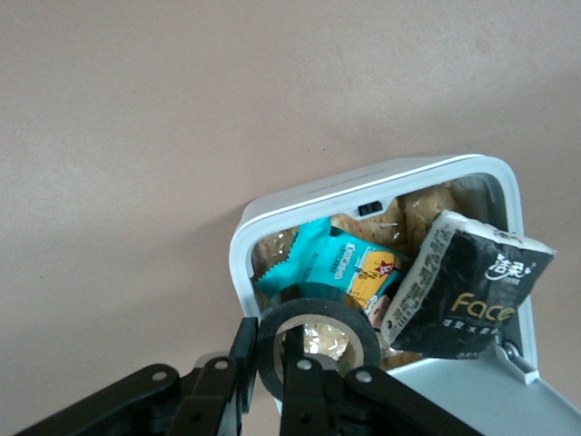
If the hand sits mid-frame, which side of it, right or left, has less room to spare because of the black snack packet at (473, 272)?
Right.

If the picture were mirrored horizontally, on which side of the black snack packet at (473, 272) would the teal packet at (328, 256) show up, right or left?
Right.

